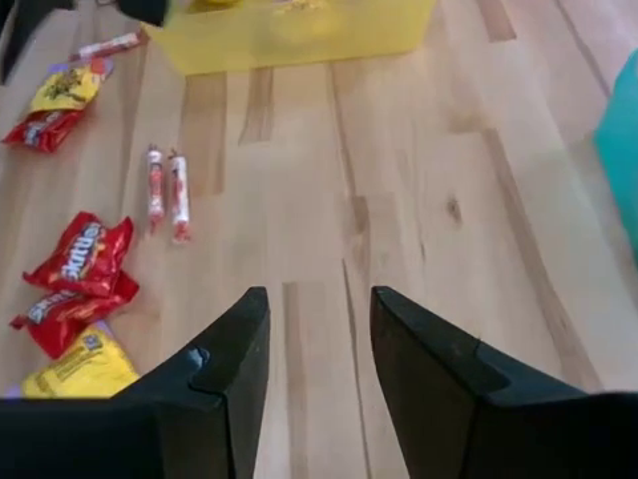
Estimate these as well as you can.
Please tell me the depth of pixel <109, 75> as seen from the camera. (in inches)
16.7 inches
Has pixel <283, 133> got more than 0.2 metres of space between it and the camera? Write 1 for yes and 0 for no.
1
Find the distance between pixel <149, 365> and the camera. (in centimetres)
28.5 centimetres
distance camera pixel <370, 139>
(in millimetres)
356 millimetres
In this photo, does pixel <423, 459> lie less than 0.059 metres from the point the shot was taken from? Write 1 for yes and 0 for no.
0
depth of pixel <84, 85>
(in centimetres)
40.1 centimetres
